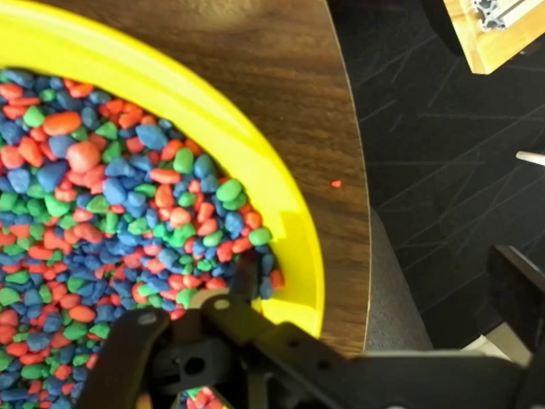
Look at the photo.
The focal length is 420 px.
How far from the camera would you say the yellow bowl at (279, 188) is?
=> 14.8 cm.
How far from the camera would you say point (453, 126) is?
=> 132.8 cm.
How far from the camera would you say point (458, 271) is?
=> 156.2 cm.
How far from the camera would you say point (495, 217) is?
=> 150.6 cm.
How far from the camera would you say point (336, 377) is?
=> 8.0 cm.
